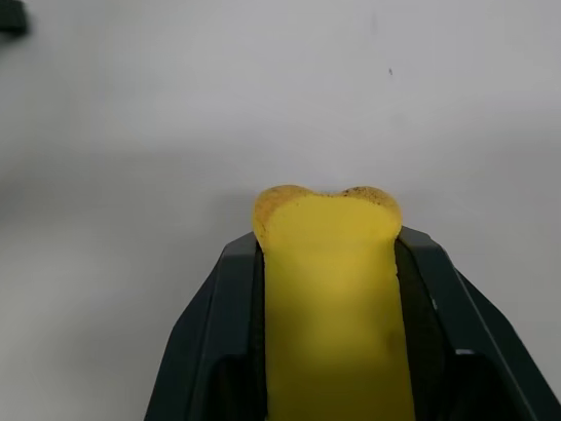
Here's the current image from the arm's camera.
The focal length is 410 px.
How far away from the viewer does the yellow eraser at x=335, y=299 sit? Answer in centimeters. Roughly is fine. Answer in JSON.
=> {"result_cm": 8}
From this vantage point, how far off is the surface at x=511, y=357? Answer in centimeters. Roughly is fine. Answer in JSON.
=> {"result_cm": 6}
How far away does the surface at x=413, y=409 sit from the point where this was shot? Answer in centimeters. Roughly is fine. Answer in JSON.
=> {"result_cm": 7}
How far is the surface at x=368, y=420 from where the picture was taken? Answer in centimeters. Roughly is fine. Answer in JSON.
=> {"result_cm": 7}
